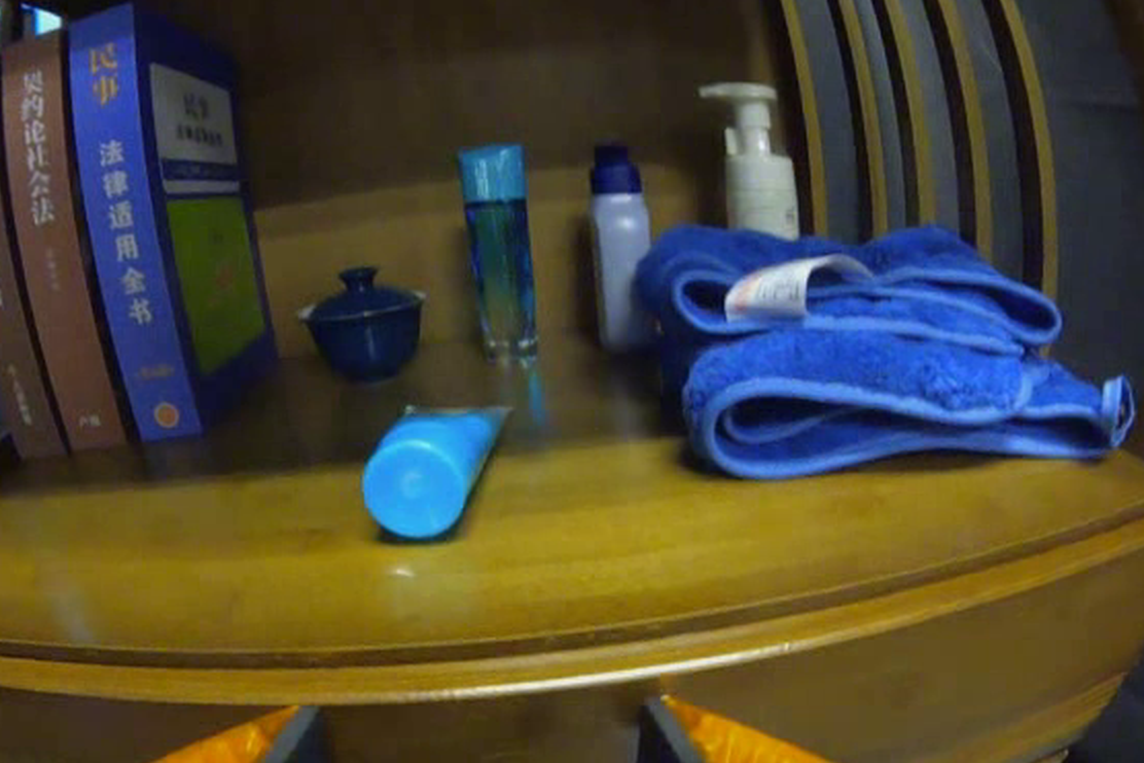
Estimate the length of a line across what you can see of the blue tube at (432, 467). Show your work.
Physical size ≈ 3.2 cm
Edges: (378, 445), (476, 486)
Size in pixels = √((476 - 378)² + (486 - 445)²) = 106 px
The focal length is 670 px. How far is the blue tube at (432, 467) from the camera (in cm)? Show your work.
Depth = focal length · physical size / size in pixels = 670 · 3.2 / 106 = 20.2 cm
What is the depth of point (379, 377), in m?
0.392
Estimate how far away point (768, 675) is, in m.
0.134
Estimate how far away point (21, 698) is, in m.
0.139
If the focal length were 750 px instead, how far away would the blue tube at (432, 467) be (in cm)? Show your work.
Depth = focal length · physical size / size in pixels = 750 · 3.2 / 106 = 22.6 cm
